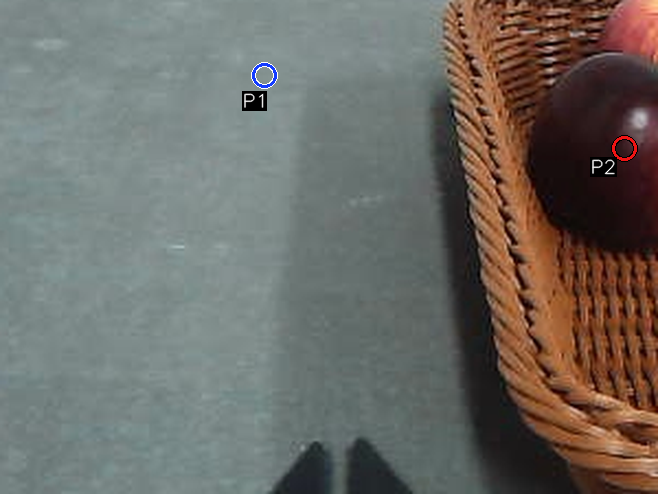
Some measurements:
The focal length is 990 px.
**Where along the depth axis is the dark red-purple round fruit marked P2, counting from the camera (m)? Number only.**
0.328

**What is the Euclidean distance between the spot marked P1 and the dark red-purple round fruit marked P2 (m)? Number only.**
0.220

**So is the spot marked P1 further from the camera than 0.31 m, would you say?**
yes

